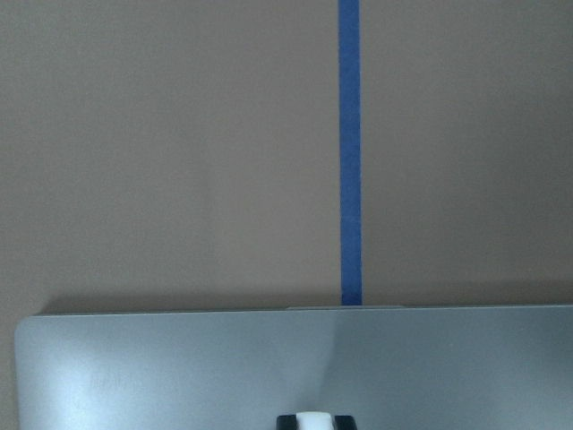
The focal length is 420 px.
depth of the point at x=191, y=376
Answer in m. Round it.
0.19 m

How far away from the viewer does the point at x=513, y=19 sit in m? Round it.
0.19 m

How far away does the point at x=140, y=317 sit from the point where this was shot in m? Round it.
0.19 m

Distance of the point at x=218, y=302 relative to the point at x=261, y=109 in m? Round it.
0.09 m

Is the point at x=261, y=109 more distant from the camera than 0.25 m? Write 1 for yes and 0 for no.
0

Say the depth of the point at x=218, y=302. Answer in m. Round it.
0.19 m

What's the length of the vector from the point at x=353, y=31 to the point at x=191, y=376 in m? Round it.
0.17 m

